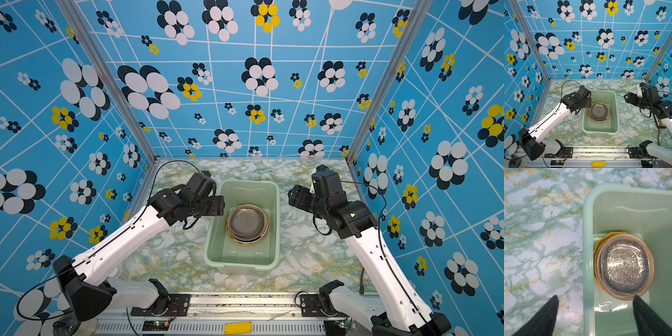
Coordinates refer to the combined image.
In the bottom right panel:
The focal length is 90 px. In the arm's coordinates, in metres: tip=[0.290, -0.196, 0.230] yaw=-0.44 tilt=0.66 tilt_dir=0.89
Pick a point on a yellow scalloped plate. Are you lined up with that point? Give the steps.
Yellow scalloped plate: pixel (599, 243)
Spot straight below the gripper: (588, 290)
Gap right in the picture ≈ 0.050 m
Gap up in the picture ≈ 0.091 m
Picture right, in the arm's axes = (cos(yaw), sin(yaw)) = (cos(-0.44), sin(-0.44)) = (0.905, -0.426)
Picture up, in the arm's axes = (-sin(yaw), cos(yaw)) = (0.426, 0.905)
Move = gap right × picture right + gap up × picture up = 0.050 × (0.905, -0.426) + 0.091 × (0.426, 0.905) = (0.084, 0.061) m
Target = tip + move = (0.290, -0.196) + (0.084, 0.061) = (0.374, -0.135) m
Distance to move = √(0.084² + 0.061²) = 0.104 m
Lined up (within 0.02 m)? 0.104 ≥ 0.02, so no
